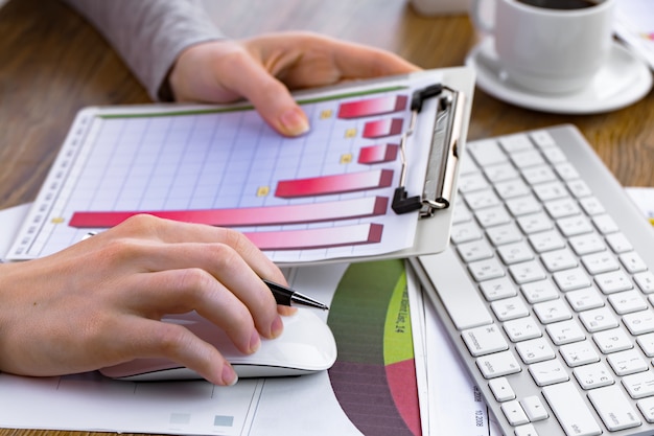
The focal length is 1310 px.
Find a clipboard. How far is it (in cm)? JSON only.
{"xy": [271, 174], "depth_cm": 74.8}
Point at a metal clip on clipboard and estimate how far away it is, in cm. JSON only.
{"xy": [437, 153], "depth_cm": 71.5}
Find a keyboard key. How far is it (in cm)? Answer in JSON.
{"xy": [614, 408], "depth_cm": 60.9}
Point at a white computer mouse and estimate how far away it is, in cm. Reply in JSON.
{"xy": [263, 363], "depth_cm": 62.9}
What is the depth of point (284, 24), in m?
0.954
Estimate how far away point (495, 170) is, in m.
0.769
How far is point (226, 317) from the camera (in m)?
0.622
